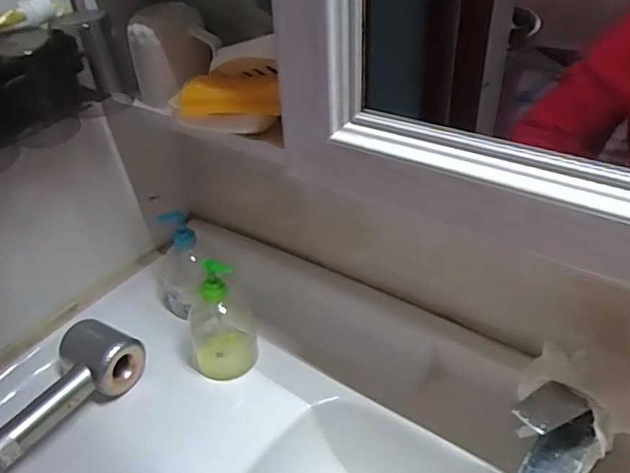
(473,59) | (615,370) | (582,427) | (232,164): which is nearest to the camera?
(582,427)

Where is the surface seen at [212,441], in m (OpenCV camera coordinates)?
(-0.139, 0.277, 0.726)

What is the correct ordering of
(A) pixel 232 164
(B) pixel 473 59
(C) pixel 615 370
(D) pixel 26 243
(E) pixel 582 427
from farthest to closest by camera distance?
(B) pixel 473 59
(A) pixel 232 164
(D) pixel 26 243
(C) pixel 615 370
(E) pixel 582 427

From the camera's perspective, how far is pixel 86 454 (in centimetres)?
65.5

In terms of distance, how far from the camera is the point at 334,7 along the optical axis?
40.5 cm

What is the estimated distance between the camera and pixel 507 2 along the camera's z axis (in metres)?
1.889

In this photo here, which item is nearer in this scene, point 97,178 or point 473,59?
point 97,178

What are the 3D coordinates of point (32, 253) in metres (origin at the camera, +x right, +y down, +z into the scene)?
(-0.378, 0.022, 0.705)

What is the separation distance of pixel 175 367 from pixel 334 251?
0.274m

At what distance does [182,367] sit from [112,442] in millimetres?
126

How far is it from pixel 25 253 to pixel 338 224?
42.7cm

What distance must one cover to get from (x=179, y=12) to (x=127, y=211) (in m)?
0.330

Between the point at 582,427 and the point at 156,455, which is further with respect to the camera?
the point at 156,455

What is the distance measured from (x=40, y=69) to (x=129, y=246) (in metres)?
0.374

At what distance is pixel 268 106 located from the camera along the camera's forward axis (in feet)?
1.885

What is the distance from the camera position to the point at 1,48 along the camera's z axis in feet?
1.684

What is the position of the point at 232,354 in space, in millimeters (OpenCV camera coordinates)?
(-108, 155, 708)

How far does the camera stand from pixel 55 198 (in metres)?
0.682

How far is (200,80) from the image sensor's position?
568 mm

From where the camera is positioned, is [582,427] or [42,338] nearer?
[582,427]

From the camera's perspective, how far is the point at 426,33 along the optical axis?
5.436 ft

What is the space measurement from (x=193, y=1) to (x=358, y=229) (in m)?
0.381

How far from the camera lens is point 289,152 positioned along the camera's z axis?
52.8 centimetres
